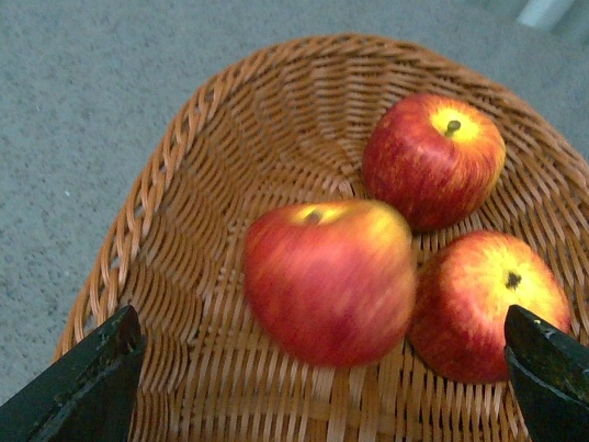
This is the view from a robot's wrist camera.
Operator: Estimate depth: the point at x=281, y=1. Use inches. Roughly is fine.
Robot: 16in
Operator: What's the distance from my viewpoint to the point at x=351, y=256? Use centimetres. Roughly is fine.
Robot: 17cm
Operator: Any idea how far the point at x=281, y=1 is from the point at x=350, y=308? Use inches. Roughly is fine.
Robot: 13in
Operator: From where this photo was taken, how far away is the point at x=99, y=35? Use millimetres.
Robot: 326mm
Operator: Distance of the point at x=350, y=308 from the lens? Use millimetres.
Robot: 165mm
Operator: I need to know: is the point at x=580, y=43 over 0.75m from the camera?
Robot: Nope
